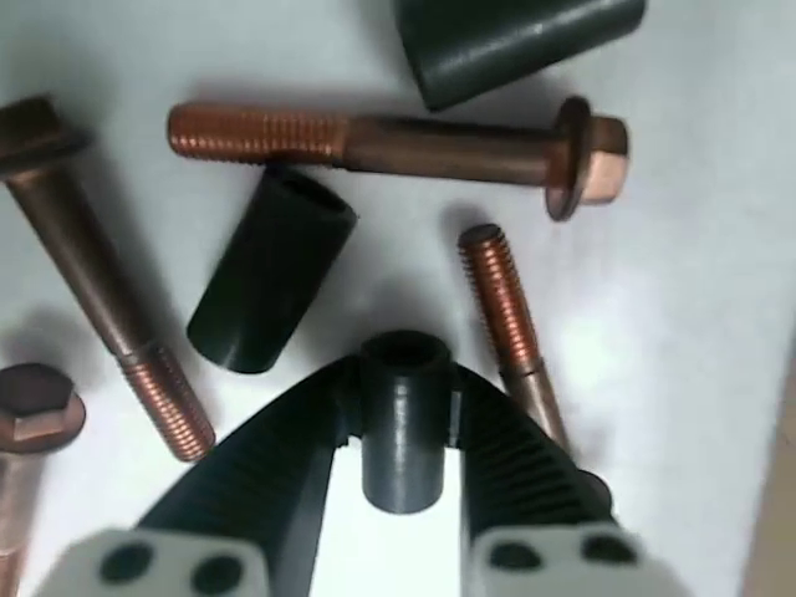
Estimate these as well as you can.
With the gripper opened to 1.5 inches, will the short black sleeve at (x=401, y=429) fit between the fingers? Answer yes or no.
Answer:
yes
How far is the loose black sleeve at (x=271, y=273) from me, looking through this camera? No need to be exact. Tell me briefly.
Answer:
Measured from the camera, the loose black sleeve at (x=271, y=273) is 4 inches away.
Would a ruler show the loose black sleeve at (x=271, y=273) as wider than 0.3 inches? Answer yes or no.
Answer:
yes
